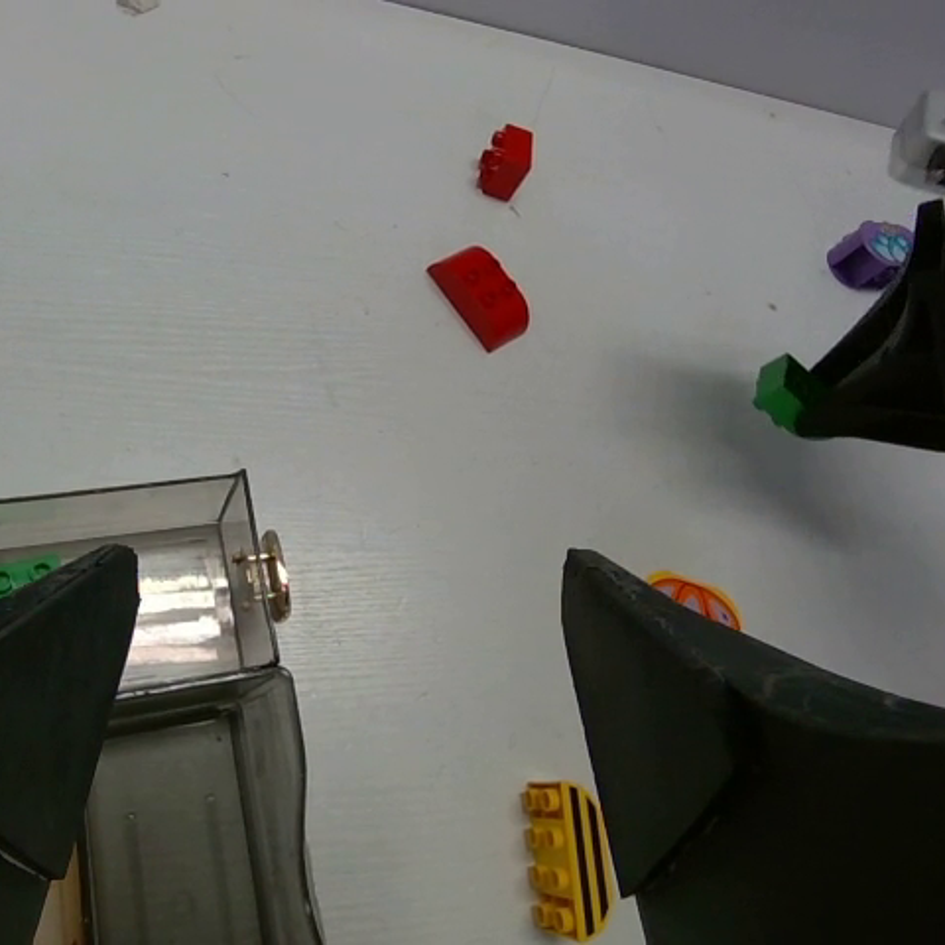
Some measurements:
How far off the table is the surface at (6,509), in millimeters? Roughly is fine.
52 millimetres.
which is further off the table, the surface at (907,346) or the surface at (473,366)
The surface at (907,346).
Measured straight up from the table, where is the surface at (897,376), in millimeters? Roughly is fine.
113 millimetres.
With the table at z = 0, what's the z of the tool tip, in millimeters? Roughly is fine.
216 millimetres.
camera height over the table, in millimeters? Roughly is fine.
356 millimetres.
